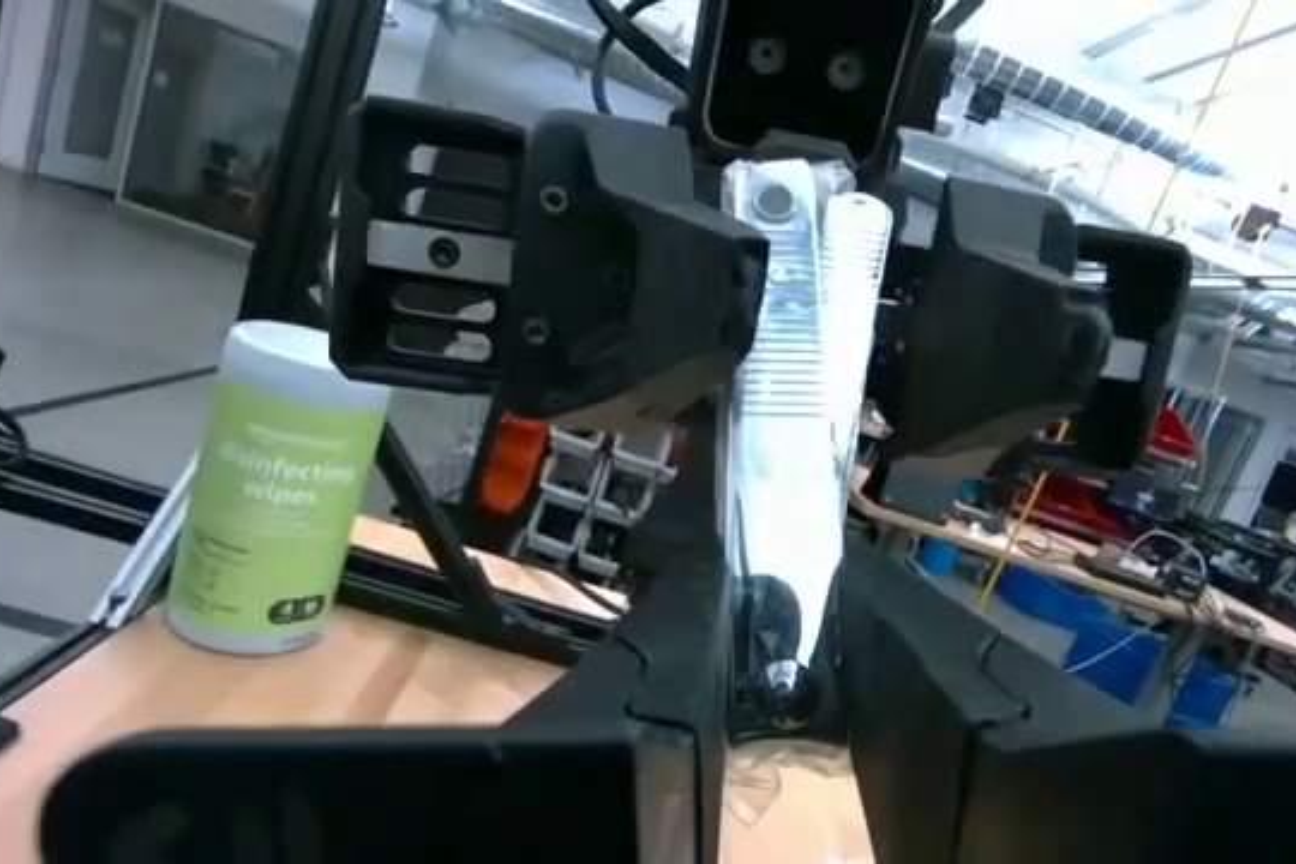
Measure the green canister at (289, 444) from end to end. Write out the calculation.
Physical span ≈ 21.8 cm
Opposite edges: (241, 651), (316, 333)
Span in the image = √((316 − 241)² + (651 − 333)²) = 327 px
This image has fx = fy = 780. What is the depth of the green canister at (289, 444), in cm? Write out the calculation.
Distance from the camera = focal length × physical span / span in the image = 780 × 21.8 / 327 = 52.0 cm
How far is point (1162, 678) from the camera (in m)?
2.796
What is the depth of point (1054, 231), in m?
0.153
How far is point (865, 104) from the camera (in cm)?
18.2
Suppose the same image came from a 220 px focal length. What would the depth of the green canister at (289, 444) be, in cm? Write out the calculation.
Distance from the camera = focal length × physical span / span in the image = 220 × 21.8 / 327 = 14.7 cm
